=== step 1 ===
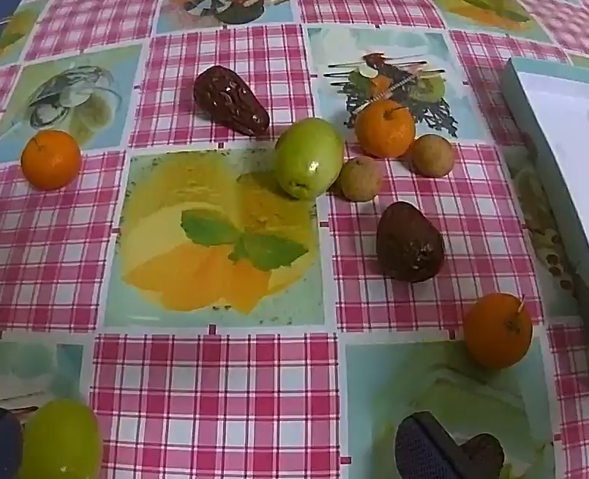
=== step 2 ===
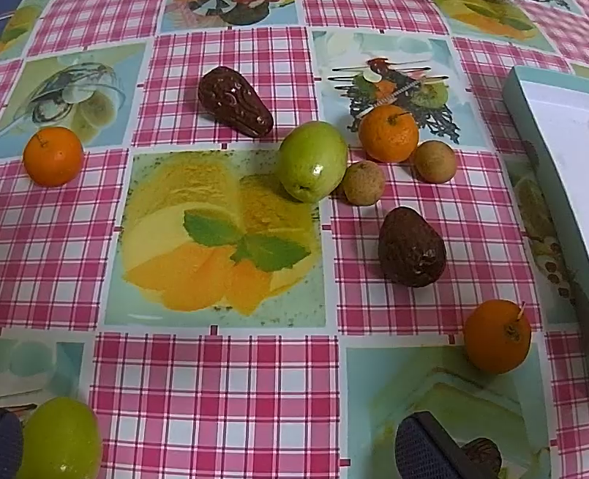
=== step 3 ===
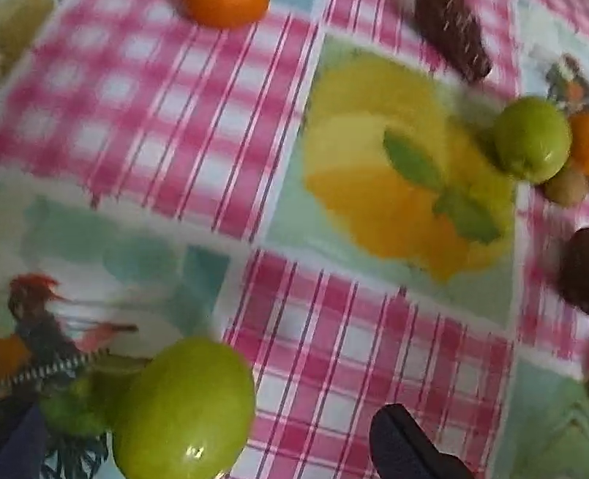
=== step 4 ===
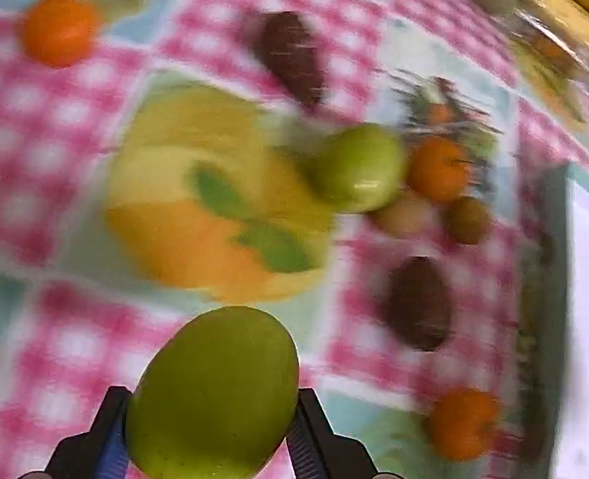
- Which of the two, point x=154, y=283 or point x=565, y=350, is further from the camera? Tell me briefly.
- Looks like point x=565, y=350.
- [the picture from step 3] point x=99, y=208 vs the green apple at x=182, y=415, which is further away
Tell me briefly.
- Looks like point x=99, y=208.
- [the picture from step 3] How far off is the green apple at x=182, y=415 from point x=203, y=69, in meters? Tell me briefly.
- They're about 0.14 m apart.
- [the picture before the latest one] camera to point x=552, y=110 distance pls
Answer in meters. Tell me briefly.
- Its depth is about 0.18 m.
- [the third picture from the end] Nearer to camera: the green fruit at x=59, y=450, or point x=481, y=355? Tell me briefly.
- It looks like the green fruit at x=59, y=450 is nearer.
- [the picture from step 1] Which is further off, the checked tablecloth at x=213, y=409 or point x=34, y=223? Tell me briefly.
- Point x=34, y=223, I'd say.
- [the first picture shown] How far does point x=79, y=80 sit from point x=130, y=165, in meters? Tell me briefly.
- Best guess: 0.11 m.
